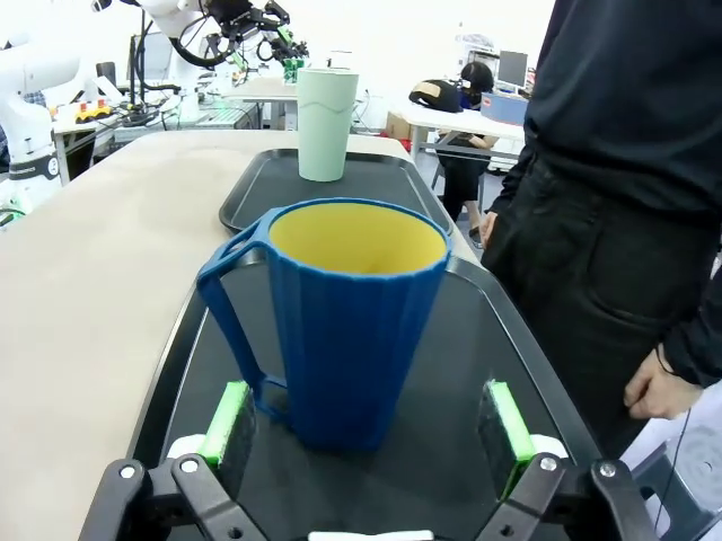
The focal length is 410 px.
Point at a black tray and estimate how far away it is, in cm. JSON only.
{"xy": [272, 185], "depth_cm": 55.3}
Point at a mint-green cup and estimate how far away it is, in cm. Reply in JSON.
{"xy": [327, 89], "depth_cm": 49.7}
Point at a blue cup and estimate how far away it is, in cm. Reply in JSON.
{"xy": [350, 258], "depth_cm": 19.9}
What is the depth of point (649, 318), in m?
0.34
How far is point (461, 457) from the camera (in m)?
0.21
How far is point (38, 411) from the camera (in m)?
0.19
